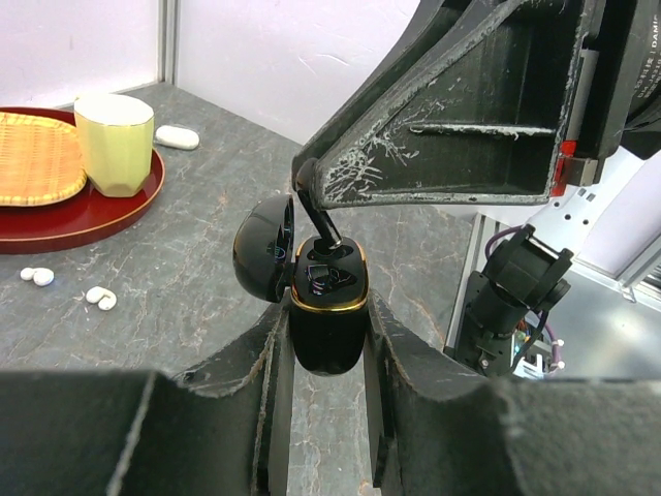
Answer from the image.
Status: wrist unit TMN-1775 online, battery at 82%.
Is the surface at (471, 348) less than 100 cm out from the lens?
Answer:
Yes
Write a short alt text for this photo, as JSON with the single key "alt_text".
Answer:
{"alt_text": "Black robot grippers handling a small glossy black case with an open lid above a grey tabletop, with a red tray and a pale yellow cup behind."}
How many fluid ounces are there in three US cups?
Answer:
Three US cups equal 24 US fluid ounces.
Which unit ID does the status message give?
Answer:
TMN-1775
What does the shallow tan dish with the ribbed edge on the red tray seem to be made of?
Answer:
Woven wicker or bamboo-like material
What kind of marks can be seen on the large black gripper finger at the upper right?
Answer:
It has pale scratches and scuffs, especially near its tip and along its edges.
